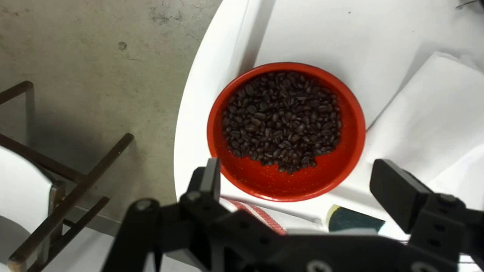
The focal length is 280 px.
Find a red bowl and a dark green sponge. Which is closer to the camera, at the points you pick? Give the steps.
Red bowl: pixel (281, 184), depth ≈ 33.5 cm
Dark green sponge: pixel (355, 219), depth ≈ 37.0 cm
Depths: 33.5 < 37.0
Closer to the camera: red bowl
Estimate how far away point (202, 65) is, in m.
0.329
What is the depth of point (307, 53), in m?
0.299
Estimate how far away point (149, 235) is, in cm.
9.3
